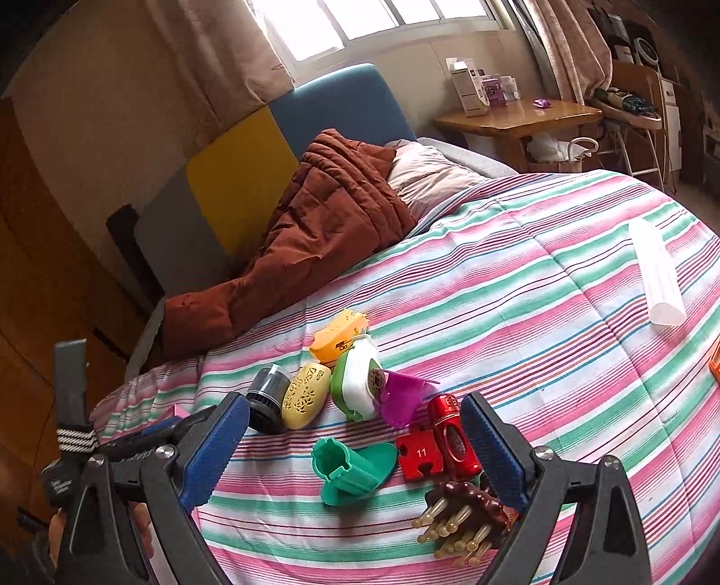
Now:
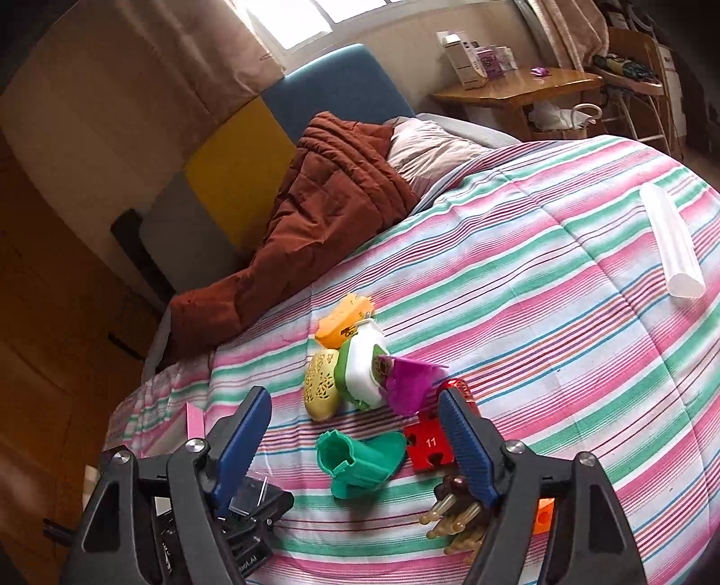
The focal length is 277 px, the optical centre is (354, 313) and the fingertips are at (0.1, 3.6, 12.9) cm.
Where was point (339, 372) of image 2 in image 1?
[335, 383]
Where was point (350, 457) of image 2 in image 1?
[346, 463]
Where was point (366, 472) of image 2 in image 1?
[360, 479]
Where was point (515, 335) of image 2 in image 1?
[503, 356]
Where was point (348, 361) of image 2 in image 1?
[345, 373]
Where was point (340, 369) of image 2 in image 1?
[337, 380]
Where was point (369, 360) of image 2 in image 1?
[365, 373]
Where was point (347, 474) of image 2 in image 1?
[341, 480]
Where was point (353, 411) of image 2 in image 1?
[345, 422]
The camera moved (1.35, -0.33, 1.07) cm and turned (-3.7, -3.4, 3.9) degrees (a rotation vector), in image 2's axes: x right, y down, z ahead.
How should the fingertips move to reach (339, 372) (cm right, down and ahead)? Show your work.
In image 1: (335, 383)
Lens distortion: small
Without the rotation = (335, 383) rotated by (3.7, 3.4, -3.9) degrees = (356, 365)
Shift in x = 356 - 339 = 17 px
Pixels from centre = 356 - 354 = 2 px
Depth = (focal length * move right - pixels from centre * move ahead) / shift = (277 * 1.35 - 2 * 1.07) / 17 = (373.95 - 2.14) / 17 = 371.81 / 17 = 21.9 cm
Right of the camera = (x - centre x) * depth / focal length = (339 - 354) * 21.9 / 277 = -1.2 cm
Down from the camera = (y - centre y) * depth / focal length = (372 - 313) * 21.9 / 277 = 4.7 cm
From the fingertips = (right, down, depth) - fingertips = (-1.2, 4.7, 21.9) - (0.1, 3.6, 12.9) = (-1.3, 1.1, 9.0) cm
Between the fingers? no
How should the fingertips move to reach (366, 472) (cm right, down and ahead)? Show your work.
In image 1: (360, 479)
Lens distortion: large, but it mostly cancels out here
Without the rotation = (360, 479) rotated by (3.7, 3.4, -3.9) degrees = (386, 455)
Shift in x = 386 - 366 = 20 px
Pixels from centre = 386 - 354 = 32 px
Depth = (focal length * move right - pixels from centre * move ahead) / shift = (277 * 1.35 - 32 * 1.07) / 20 = (373.95 - 34.24) / 20 = 339.71 / 20 = 17.0 cm
Right of the camera ≈ 0.9 cm
Down from the camera ≈ 11.0 cm
From the fingertips = (right, down, depth) - fingertips = (0.9, 11.0, 17.0) - (0.1, 3.6, 12.9) = (0.8, 7.4, 4.1) cm
Between the fingers? no
